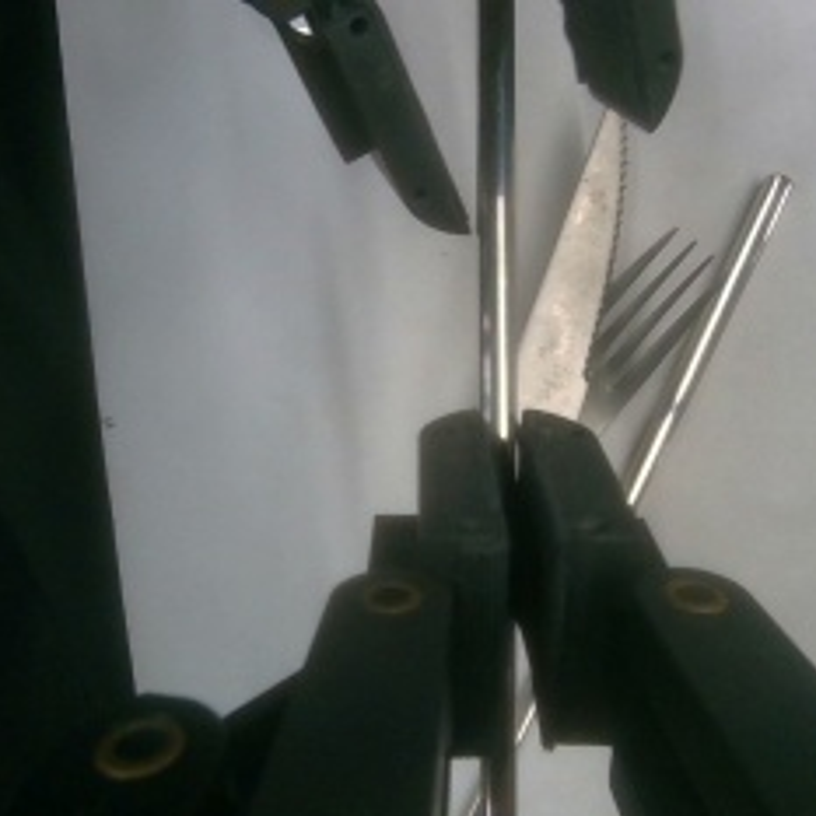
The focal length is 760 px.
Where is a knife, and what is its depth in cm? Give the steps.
Position in the image: (572, 292)
Edge pixels: (552, 257), (607, 269)
Span in pixels = √((607 − 552)² + (269 − 257)²) = 56 px
Actual span ≈ 1.4 cm
Depth = focal length × actual span / span in pixels = 760 × 1.4 / 56 = 19.0 cm
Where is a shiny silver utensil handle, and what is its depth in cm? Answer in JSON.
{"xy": [765, 204], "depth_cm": 20.4}
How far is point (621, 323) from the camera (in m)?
0.200
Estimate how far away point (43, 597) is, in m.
0.230
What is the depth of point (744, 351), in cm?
20.1
